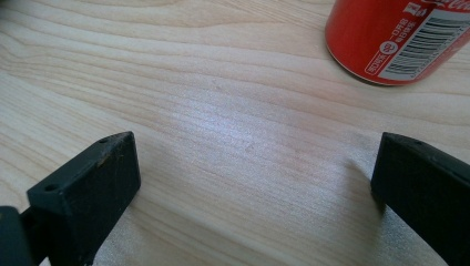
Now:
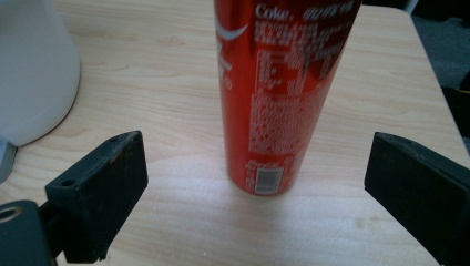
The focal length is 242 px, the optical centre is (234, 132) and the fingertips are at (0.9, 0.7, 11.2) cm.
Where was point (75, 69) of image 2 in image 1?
out of view
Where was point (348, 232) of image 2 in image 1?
out of view
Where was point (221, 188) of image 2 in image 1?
[315, 70]
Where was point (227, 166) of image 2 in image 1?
[327, 43]
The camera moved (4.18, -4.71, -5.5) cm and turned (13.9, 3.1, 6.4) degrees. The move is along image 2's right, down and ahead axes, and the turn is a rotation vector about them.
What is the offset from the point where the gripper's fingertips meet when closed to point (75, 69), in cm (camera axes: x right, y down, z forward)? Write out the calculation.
Same point in image 1: out of view, so can't triangulate
Depth by eye ~ 25.5 cm
Right of the camera ~ -16.9 cm
Down from the camera ~ -6.8 cm
Offset = (right, down, depth) - fingertips = (-16.9, -6.8, 25.5) - (0.9, 0.7, 11.2) = (-17.8, -7.5, 14.3) cm
Is that point where the fingertips would close? no
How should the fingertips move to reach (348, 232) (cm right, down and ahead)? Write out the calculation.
Same point in image 1: out of view, so can't triangulate
Depth by eye ~ 15.9 cm
Right of the camera = (x - centre x) * depth / focal length = (348 - 234) * 15.9 / 242 = 7.5 cm
Down from the camera = (y - centre y) * depth / focal length = (232 - 132) * 15.9 / 242 = 6.6 cm
Offset = (right, down, depth) - fingertips = (7.5, 6.6, 15.9) - (0.9, 0.7, 11.2) = (6.6, 5.9, 4.7) cm
Is that point where the fingertips would close? no
